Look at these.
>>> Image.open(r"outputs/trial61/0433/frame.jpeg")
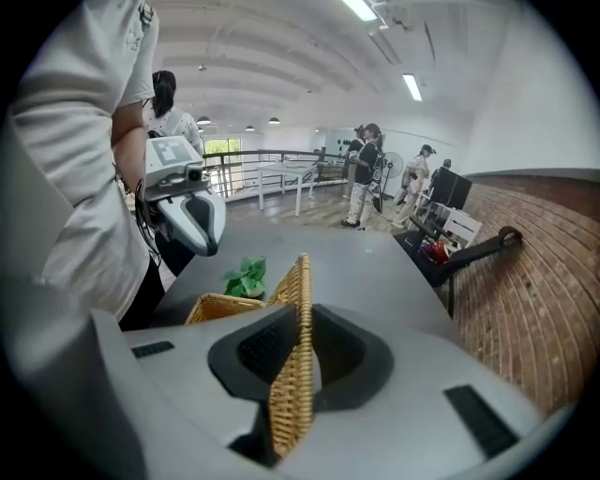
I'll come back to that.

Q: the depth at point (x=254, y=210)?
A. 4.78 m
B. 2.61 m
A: B. 2.61 m
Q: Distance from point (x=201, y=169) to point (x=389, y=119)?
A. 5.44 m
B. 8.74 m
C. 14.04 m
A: A. 5.44 m
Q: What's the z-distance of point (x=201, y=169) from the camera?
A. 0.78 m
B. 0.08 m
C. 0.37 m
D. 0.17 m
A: D. 0.17 m
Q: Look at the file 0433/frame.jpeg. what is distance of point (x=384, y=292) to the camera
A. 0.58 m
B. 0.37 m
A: B. 0.37 m
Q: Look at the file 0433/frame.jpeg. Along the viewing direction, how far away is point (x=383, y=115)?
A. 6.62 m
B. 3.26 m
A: B. 3.26 m
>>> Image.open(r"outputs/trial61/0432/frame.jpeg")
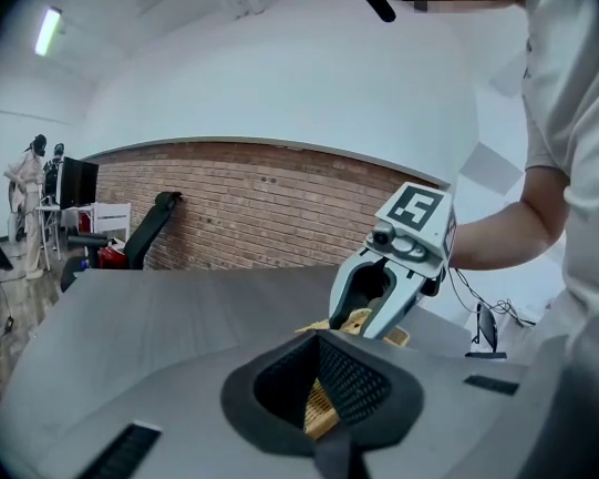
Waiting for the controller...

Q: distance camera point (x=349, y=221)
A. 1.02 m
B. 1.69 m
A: A. 1.02 m
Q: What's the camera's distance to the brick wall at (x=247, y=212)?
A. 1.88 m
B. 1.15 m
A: B. 1.15 m
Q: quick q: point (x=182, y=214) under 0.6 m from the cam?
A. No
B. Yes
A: A. No
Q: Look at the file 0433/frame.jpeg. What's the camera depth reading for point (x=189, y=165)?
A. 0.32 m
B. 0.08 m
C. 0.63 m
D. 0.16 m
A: D. 0.16 m
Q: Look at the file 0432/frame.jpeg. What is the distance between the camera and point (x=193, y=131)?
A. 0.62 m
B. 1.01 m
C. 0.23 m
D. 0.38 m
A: B. 1.01 m
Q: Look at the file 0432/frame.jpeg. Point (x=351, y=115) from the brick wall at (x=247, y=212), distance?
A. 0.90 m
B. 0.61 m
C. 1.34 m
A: A. 0.90 m
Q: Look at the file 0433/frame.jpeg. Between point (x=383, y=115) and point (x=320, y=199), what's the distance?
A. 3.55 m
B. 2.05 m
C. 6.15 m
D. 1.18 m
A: A. 3.55 m
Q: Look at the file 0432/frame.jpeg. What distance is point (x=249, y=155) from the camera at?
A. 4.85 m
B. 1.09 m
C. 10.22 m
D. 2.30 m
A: B. 1.09 m
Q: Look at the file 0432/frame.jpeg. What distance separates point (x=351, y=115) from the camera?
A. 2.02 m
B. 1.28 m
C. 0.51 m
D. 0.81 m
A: D. 0.81 m
